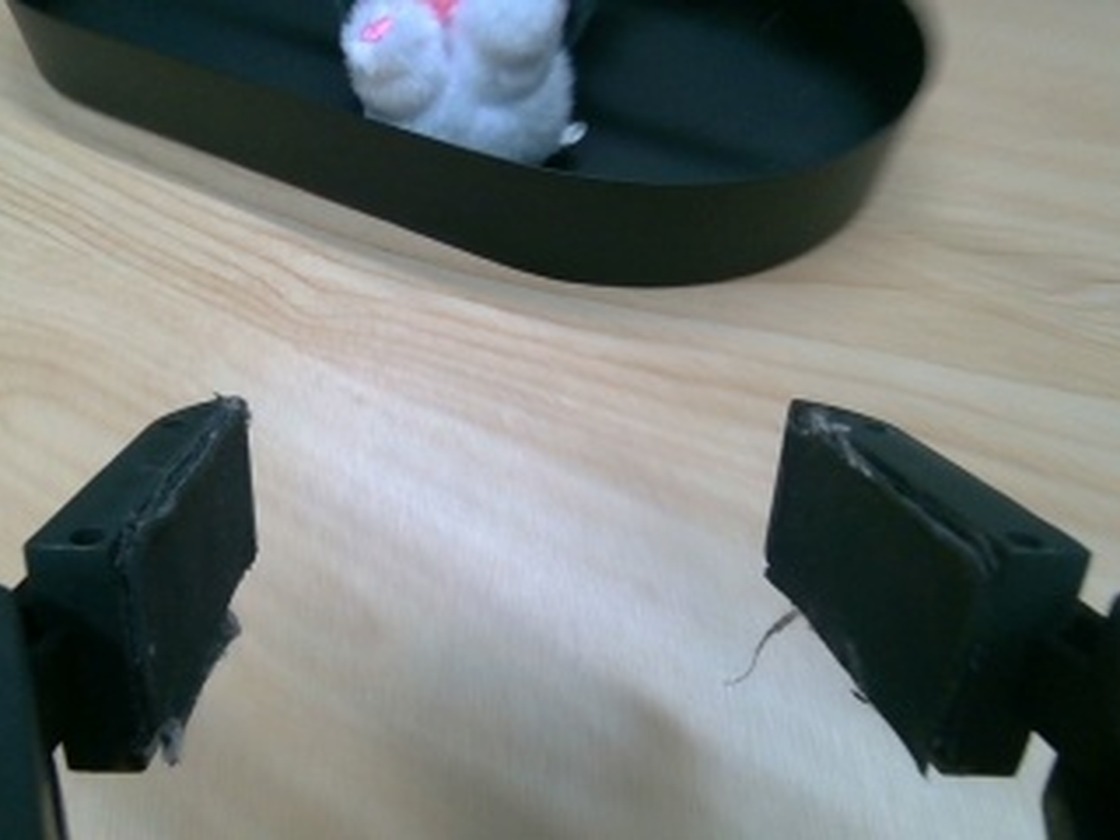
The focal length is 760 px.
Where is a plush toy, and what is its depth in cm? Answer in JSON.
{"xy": [463, 61], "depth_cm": 18.8}
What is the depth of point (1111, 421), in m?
0.15
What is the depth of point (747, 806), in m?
0.12
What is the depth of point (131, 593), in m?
0.07
